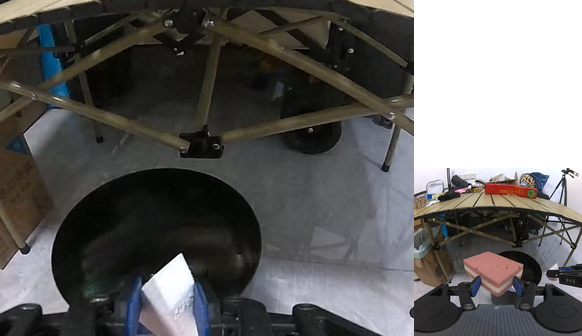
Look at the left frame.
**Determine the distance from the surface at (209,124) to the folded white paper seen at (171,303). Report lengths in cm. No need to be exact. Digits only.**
87

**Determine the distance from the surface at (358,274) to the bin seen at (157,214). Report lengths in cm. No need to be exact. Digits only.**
41

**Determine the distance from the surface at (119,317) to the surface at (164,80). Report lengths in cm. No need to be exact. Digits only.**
122

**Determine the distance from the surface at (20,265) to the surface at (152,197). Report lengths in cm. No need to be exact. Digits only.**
41

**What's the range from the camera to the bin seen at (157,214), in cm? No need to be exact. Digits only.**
42

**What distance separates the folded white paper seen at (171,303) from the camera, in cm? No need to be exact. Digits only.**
12

